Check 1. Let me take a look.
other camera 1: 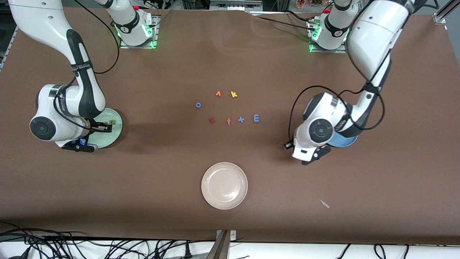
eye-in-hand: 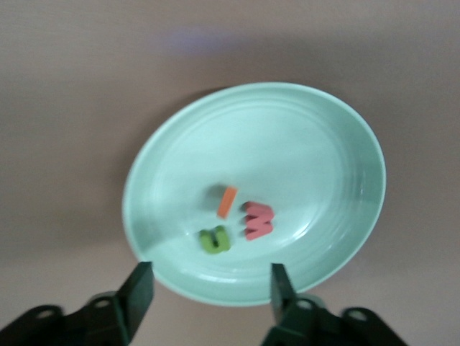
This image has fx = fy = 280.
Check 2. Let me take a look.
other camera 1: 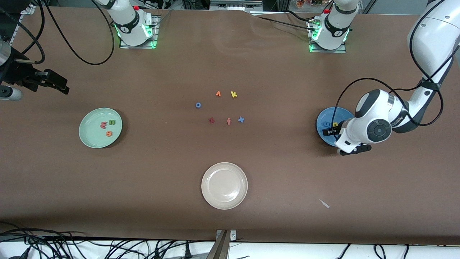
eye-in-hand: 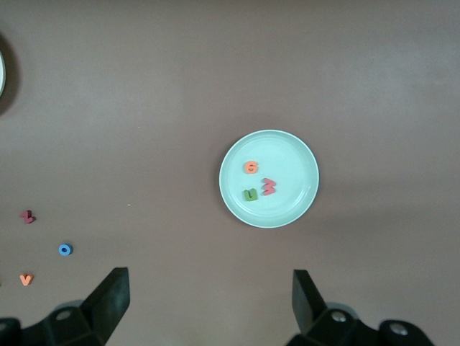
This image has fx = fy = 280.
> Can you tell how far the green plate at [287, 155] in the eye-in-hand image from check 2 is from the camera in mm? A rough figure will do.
Around 565 millimetres
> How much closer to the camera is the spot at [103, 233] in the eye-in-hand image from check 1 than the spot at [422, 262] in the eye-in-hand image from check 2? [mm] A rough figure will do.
379 millimetres
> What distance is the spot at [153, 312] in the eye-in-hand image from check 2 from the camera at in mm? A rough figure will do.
Around 626 millimetres
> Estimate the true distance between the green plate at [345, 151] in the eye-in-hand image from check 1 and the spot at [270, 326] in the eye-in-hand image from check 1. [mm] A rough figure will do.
Around 224 millimetres
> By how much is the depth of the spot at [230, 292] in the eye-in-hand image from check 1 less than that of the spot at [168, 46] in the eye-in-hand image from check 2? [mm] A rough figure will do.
276 millimetres
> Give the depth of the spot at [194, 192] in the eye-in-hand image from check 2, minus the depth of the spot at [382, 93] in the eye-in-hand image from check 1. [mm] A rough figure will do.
376 millimetres
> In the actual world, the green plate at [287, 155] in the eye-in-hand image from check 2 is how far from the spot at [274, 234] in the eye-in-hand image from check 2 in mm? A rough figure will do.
Around 173 millimetres
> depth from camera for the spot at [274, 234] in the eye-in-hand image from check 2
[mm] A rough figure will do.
Around 598 millimetres
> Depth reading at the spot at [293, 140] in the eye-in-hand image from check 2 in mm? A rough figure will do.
Around 551 millimetres
